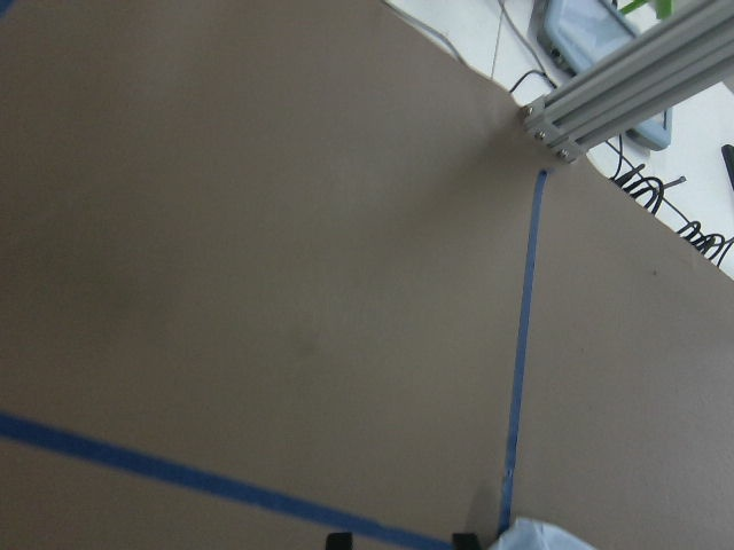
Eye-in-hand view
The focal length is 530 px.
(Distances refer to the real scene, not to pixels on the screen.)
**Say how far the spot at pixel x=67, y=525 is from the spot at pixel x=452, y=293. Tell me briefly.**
0.269 metres or so.

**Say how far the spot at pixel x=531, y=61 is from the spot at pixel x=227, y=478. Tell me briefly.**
0.698 metres or so.

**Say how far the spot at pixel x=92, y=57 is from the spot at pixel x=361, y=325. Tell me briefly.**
0.217 metres or so.

